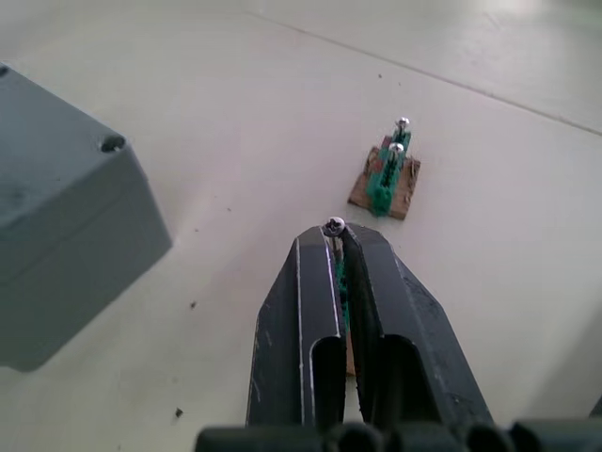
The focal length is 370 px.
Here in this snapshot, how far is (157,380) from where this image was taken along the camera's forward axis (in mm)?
122

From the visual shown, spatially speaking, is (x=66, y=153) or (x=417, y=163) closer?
(x=66, y=153)

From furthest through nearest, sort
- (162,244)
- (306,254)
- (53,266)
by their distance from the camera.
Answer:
(162,244), (53,266), (306,254)

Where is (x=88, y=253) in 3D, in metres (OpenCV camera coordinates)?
(-0.070, 0.009, 0.119)

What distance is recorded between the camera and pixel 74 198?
0.342 ft

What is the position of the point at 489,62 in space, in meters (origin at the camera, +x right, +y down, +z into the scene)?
(0.120, -0.103, 0.232)

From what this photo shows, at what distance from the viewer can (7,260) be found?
3.82 inches

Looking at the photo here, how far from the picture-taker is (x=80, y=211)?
10.8cm

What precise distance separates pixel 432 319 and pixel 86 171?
0.098m

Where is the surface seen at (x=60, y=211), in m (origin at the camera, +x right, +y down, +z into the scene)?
(-0.068, -0.004, 0.103)

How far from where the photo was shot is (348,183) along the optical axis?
0.559 ft

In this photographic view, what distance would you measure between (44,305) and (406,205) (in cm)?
14.0

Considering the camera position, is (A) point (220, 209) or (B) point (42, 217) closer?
(B) point (42, 217)

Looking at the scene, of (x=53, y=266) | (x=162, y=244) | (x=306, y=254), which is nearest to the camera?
(x=306, y=254)

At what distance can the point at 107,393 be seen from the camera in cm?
12.0

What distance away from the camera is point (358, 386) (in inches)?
2.81

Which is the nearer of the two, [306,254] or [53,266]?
[306,254]

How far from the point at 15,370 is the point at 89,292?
3.3 centimetres

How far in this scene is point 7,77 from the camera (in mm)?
130

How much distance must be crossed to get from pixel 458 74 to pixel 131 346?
0.744 feet

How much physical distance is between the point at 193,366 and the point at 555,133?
20.6 centimetres

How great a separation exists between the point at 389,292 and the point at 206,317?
0.288 ft

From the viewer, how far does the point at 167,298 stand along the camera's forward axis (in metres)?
0.141
